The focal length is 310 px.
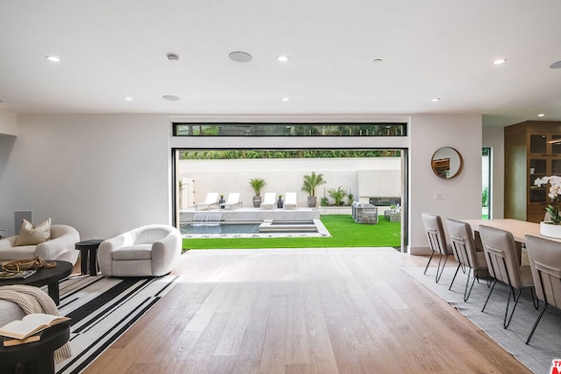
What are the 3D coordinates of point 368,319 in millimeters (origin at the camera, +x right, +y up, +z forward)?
(834, -1244, 2848)

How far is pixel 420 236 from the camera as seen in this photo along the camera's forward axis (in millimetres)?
5371

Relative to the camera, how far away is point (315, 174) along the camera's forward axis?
1364 cm

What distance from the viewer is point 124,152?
5346 mm

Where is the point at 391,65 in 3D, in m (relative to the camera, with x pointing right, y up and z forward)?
(1.16, 1.26, 3.14)

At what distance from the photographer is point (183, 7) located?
2.16m

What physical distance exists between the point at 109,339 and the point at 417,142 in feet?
16.9

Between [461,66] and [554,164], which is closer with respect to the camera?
[461,66]

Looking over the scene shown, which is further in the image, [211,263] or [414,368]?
[211,263]

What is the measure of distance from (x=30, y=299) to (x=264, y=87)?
3077 mm

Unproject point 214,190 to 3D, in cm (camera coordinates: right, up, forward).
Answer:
(-290, -15, 1356)

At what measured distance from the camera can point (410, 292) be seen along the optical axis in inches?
140

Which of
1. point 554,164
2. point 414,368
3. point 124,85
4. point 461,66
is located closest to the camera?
point 414,368

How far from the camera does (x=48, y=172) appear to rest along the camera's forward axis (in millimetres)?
5355

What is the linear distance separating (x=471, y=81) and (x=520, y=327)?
271 centimetres

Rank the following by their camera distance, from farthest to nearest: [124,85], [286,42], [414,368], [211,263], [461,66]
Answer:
[211,263] > [124,85] > [461,66] > [286,42] > [414,368]

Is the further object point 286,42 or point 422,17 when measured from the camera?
point 286,42

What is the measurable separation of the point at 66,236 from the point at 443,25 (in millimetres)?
5390

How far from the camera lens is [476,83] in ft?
12.1

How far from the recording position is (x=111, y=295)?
3624 mm

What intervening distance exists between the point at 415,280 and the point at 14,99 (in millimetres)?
6049

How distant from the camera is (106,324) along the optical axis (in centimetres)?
286

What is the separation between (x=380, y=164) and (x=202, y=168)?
25.9ft
